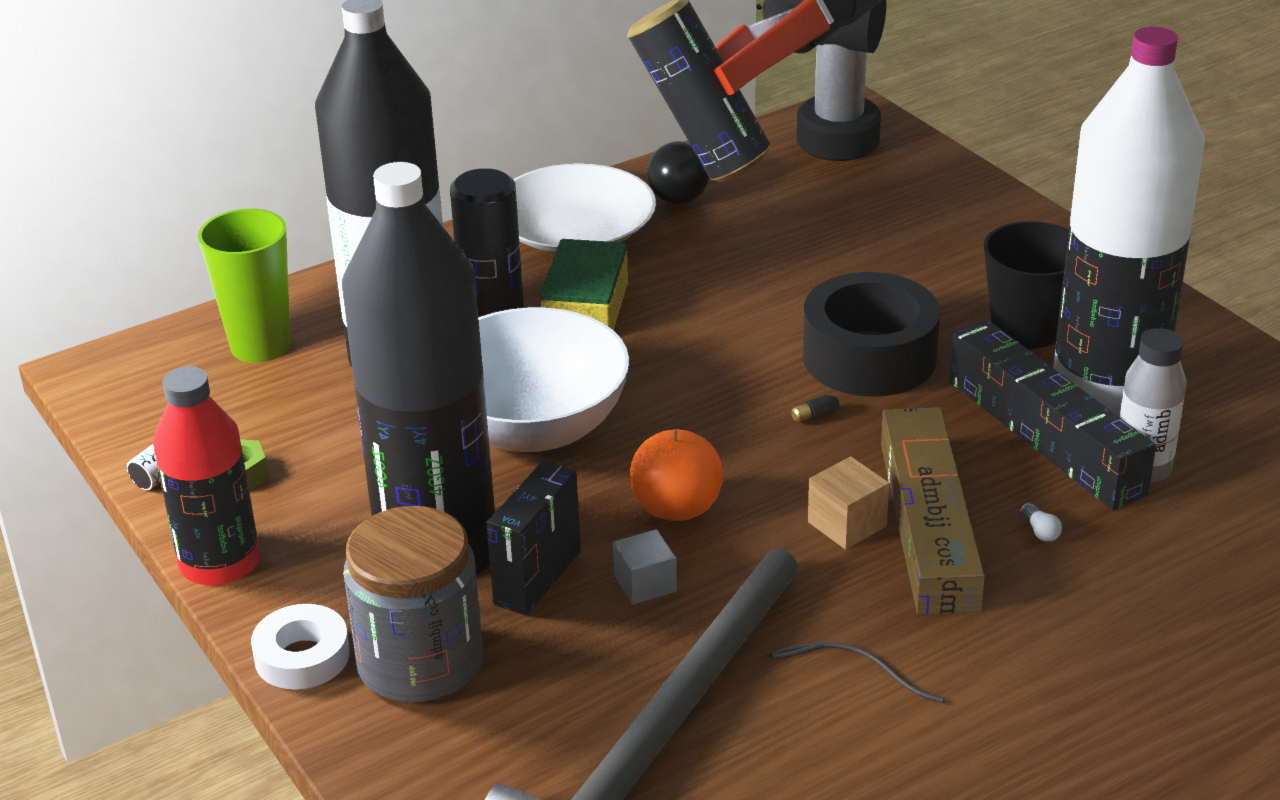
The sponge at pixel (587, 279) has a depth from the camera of 5.6 feet.
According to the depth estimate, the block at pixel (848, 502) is 4.8 feet from the camera.
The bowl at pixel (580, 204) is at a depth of 6.1 feet.
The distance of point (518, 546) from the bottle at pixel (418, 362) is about 0.5 feet.
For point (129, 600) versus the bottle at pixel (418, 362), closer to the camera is the bottle at pixel (418, 362).
